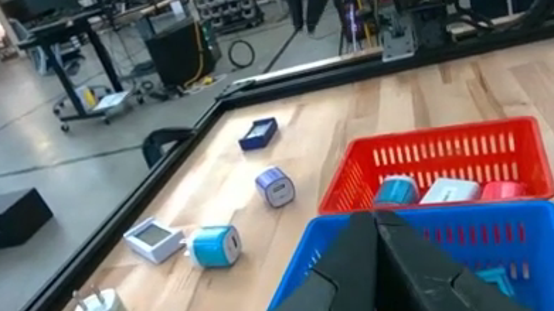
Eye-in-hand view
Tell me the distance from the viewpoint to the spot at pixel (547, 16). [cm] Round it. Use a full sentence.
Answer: The range from the camera to the spot at pixel (547, 16) is 62 cm.
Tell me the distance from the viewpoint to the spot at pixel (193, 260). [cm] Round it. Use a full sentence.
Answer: The range from the camera to the spot at pixel (193, 260) is 42 cm.
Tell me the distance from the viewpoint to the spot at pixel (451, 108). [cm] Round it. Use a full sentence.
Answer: The range from the camera to the spot at pixel (451, 108) is 53 cm.
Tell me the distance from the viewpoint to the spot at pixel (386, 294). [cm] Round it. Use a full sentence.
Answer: The range from the camera to the spot at pixel (386, 294) is 8 cm.
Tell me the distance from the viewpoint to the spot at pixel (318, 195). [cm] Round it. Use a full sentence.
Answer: The range from the camera to the spot at pixel (318, 195) is 45 cm.
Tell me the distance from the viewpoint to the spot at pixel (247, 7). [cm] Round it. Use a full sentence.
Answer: The range from the camera to the spot at pixel (247, 7) is 530 cm.
